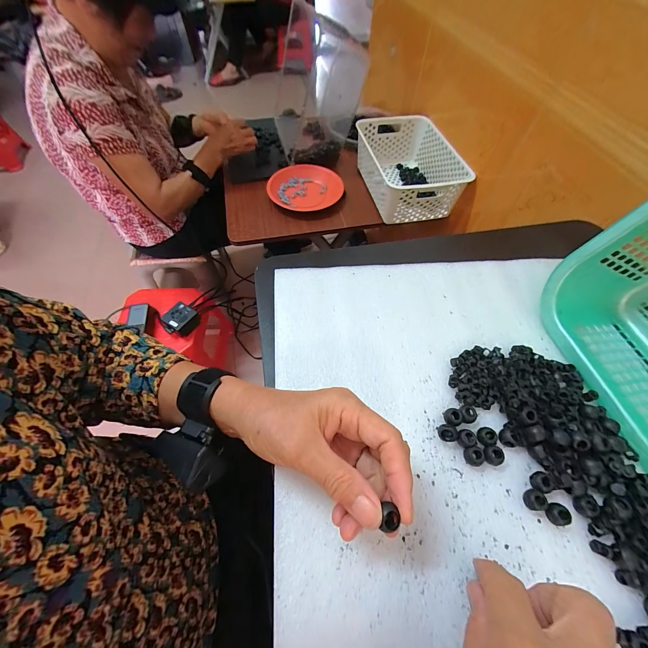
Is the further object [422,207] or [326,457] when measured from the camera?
[422,207]

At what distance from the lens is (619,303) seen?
329 mm

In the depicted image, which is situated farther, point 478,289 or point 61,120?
point 61,120

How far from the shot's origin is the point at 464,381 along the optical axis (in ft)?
0.915

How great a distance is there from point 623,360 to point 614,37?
43.3cm

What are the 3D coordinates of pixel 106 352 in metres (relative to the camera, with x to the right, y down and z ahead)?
(-0.217, 0.029, 0.291)

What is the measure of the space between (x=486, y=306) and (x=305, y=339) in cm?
21.1

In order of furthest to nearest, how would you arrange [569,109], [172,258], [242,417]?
1. [172,258]
2. [569,109]
3. [242,417]

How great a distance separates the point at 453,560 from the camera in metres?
0.213

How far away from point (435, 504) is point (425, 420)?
6.5cm

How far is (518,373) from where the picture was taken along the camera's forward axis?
0.285 meters

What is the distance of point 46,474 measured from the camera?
18.2 centimetres

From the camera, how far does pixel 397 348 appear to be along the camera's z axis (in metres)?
0.307

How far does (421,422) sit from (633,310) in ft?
0.940

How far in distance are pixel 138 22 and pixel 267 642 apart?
43.51 inches

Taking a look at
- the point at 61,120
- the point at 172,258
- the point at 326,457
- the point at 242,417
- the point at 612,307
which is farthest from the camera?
the point at 172,258

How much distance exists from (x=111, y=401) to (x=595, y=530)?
0.429 m

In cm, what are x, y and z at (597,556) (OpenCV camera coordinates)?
(20.2, 17.1, 21.6)

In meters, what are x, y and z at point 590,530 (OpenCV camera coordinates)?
(0.203, 0.157, 0.223)

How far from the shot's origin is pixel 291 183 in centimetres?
81.3

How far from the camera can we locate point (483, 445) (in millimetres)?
248

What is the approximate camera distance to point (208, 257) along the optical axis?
39.09 inches

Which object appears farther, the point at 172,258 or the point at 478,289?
the point at 172,258
